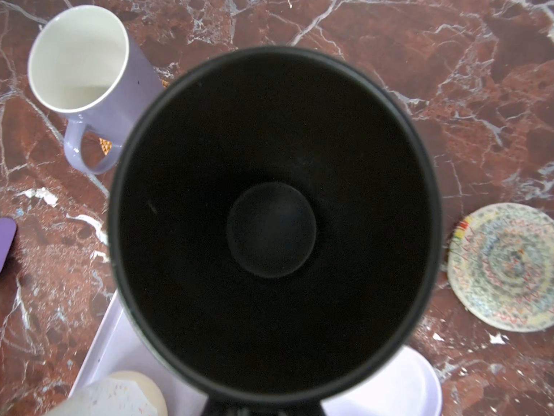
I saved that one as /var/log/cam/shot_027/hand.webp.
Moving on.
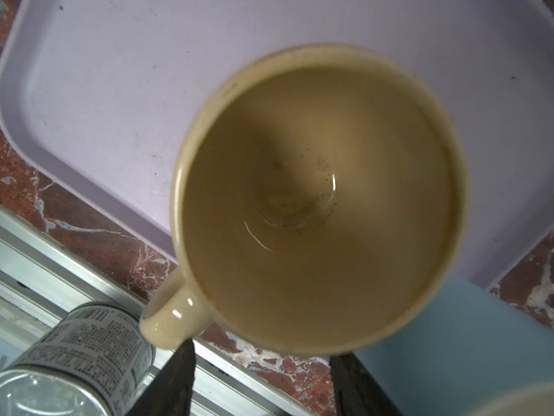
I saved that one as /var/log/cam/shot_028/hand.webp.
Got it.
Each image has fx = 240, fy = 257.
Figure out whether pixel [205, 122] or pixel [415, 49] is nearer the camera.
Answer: Pixel [205, 122].
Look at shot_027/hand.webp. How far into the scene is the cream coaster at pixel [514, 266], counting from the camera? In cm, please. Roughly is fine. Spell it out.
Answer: Twenty-four centimetres.
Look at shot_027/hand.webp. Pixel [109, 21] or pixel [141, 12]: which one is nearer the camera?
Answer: Pixel [109, 21].
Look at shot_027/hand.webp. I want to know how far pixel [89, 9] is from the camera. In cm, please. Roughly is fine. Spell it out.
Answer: Nineteen centimetres.
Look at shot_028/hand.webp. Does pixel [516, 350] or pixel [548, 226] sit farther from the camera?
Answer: Pixel [548, 226].
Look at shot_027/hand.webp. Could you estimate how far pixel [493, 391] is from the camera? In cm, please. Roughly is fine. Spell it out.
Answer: Twenty-three centimetres.
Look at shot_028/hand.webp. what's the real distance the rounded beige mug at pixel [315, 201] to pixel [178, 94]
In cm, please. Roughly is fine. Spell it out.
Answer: Ten centimetres.
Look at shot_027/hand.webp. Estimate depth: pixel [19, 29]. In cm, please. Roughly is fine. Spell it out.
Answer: Thirty centimetres.
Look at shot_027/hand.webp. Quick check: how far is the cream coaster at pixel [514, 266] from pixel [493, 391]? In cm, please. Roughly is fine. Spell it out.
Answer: Ten centimetres.
